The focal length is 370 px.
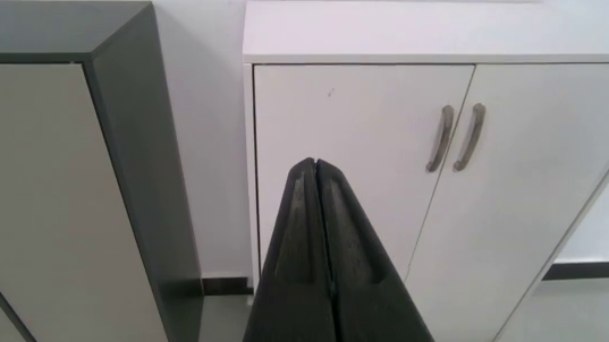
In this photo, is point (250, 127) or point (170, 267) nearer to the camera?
point (250, 127)

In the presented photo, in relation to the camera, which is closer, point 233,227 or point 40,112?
point 40,112

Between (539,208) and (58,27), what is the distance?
692 mm

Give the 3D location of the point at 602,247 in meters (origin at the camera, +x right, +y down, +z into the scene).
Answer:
(0.858, 0.222, 1.115)

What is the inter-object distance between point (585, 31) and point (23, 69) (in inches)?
26.43

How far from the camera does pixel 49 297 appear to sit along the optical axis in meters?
0.574

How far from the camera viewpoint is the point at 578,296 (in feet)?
3.555

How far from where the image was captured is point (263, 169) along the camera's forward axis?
0.468m

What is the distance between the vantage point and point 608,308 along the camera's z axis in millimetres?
1064

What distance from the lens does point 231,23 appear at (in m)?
0.633

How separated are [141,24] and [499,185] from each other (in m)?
0.551

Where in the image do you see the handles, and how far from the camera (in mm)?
(443,136), 467 mm

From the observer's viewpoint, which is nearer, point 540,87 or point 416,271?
point 540,87

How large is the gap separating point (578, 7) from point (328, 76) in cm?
56.5

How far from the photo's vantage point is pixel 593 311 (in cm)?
105.4

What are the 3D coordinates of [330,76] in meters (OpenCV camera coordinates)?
(0.027, -0.101, 0.409)

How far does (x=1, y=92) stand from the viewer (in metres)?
0.379

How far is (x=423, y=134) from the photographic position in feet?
1.530
